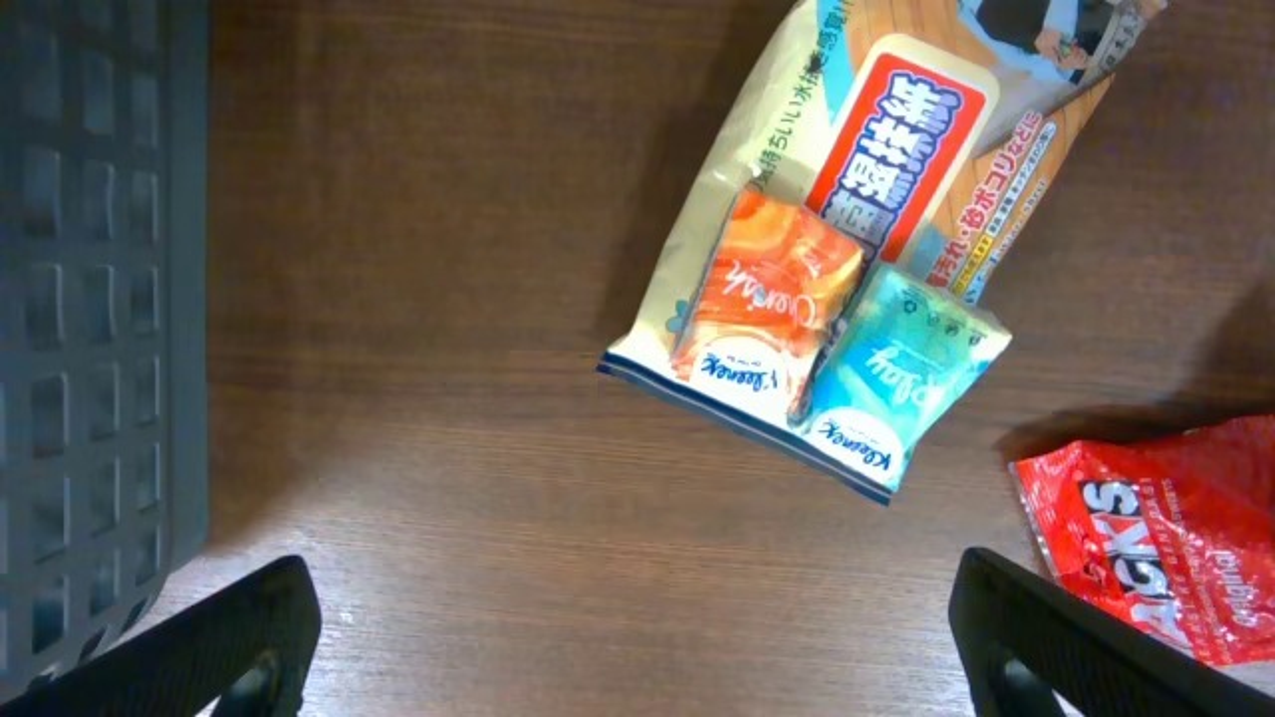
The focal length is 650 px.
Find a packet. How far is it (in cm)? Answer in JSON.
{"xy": [919, 347], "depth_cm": 22.8}
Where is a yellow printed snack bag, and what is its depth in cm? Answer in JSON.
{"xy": [919, 100], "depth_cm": 24.1}
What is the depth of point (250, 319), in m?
0.307
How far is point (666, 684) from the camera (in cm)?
31.3
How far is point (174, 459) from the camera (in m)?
0.283
